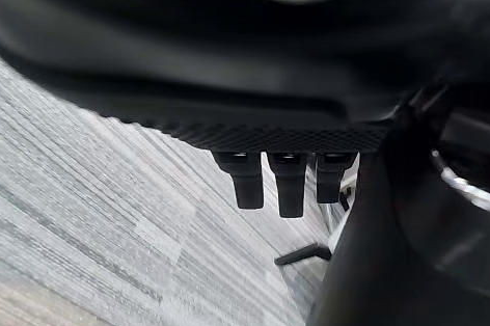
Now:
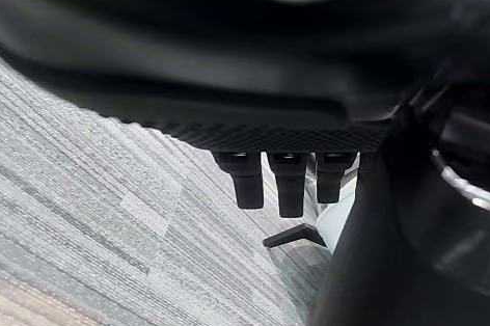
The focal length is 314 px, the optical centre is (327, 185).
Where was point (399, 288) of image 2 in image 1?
on the gripper
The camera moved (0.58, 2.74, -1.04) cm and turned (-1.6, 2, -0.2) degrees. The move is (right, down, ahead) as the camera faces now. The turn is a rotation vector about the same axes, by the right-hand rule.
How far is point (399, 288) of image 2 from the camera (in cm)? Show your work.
Match in image 1: it moves with the camera, so can't triangulate
Depth by eye: about 6.5 cm
